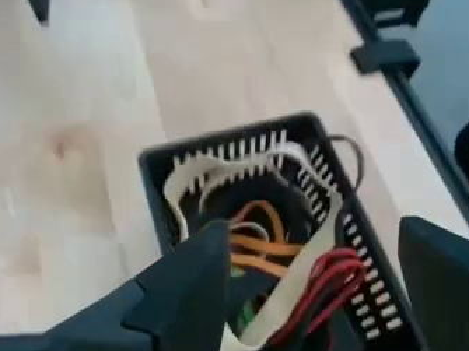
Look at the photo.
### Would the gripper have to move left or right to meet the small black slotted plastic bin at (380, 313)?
Right.

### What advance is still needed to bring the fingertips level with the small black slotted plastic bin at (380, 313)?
10.5 centimetres.

